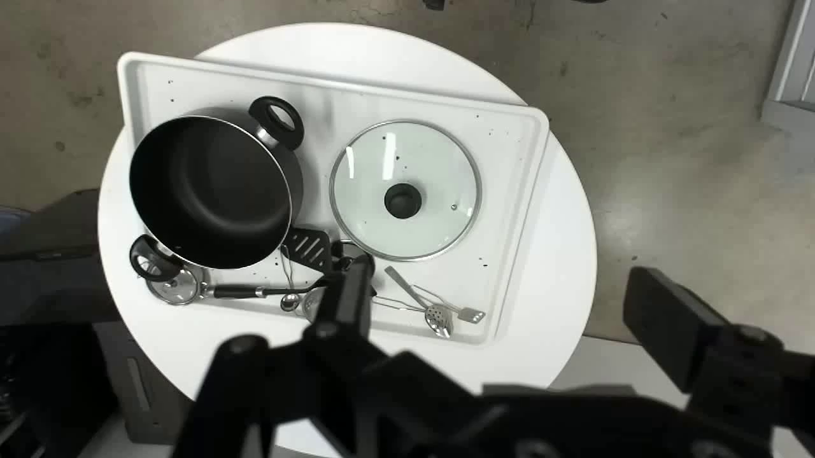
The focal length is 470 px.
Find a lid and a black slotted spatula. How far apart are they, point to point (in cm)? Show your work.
Lid: pixel (407, 152), depth ≈ 74.2 cm
Black slotted spatula: pixel (307, 250), depth ≈ 81.4 cm
Offset across the image ≈ 23.6 cm
Depth offset = 81.4 - 74.2 = 7.2 cm
Distance = √(offset across the image² + depth offset²) = √(23.6² + 7.2²) = 24.7 cm
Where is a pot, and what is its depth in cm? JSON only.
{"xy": [216, 191], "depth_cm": 80.9}
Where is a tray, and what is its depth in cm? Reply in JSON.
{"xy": [509, 172], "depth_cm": 73.4}
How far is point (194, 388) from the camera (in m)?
1.004
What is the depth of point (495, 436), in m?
0.074
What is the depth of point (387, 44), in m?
0.675
